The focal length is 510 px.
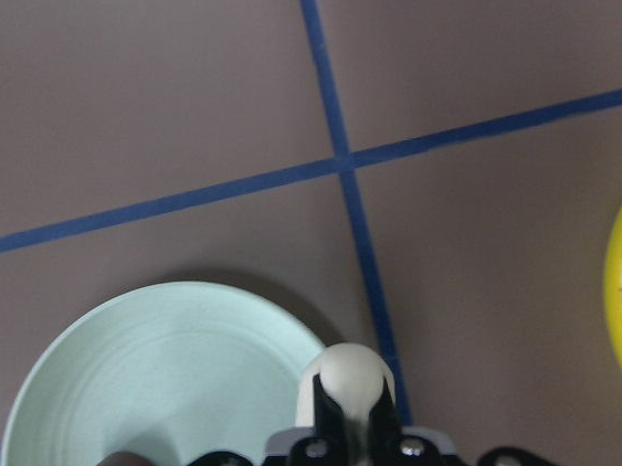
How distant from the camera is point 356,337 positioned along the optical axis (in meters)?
0.29

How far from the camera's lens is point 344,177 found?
11.82 inches

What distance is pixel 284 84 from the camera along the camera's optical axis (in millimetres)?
304

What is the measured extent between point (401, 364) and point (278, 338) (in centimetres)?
7.2

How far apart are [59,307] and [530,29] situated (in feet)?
1.07

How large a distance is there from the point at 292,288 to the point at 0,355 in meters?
0.18

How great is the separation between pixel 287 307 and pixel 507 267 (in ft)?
0.42

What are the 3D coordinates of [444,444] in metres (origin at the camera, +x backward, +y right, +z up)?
(-0.124, 0.032, -0.051)

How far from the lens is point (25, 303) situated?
30.9 centimetres

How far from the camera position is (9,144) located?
31.4cm

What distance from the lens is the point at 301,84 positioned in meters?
0.30

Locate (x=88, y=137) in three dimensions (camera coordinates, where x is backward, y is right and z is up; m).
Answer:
(-0.311, -0.136, 0.058)

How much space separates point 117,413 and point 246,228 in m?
0.13

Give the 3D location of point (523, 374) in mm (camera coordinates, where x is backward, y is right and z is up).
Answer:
(-291, 120, -80)

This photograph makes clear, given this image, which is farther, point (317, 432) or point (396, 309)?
point (396, 309)

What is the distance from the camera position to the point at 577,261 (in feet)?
0.95

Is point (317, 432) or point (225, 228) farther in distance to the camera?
point (225, 228)

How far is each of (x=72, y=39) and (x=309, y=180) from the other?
17.2cm

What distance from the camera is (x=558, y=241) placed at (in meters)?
0.29

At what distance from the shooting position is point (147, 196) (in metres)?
0.31
